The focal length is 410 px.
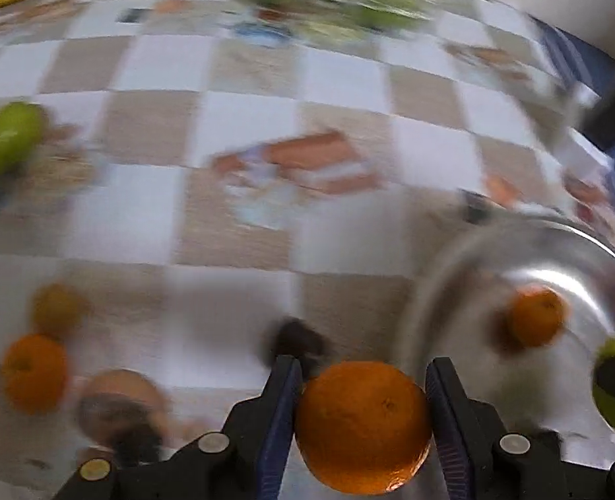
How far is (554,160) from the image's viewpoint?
0.972 feet

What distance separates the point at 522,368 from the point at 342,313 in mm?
117

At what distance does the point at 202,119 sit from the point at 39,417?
0.648 feet

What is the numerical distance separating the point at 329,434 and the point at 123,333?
0.438 feet

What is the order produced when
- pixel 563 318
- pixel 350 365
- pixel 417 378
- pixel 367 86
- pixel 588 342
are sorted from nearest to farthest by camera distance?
1. pixel 350 365
2. pixel 417 378
3. pixel 563 318
4. pixel 588 342
5. pixel 367 86

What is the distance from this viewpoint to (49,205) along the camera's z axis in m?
0.20

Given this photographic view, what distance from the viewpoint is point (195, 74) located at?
0.850 ft

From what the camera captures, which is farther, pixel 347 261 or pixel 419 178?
pixel 419 178

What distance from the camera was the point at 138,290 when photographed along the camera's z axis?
0.644 feet

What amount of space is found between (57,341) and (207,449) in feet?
0.49

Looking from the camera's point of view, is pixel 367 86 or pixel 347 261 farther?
pixel 367 86

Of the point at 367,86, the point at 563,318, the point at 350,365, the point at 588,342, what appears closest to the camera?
the point at 350,365

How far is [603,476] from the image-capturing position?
0.06m

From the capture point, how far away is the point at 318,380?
107mm

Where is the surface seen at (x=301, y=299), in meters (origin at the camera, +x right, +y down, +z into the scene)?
(-0.003, 0.026, 0.209)

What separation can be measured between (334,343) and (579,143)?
260 mm

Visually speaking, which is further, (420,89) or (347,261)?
(420,89)

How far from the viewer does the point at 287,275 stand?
0.21 meters

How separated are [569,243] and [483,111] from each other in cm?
13.6

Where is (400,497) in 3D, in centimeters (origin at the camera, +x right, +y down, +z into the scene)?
(4.4, 12.4, 17.3)

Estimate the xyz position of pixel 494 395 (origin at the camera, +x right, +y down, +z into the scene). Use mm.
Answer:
(105, 83, 202)

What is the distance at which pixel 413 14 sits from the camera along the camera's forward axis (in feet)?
0.96

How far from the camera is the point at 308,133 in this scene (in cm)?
25.3
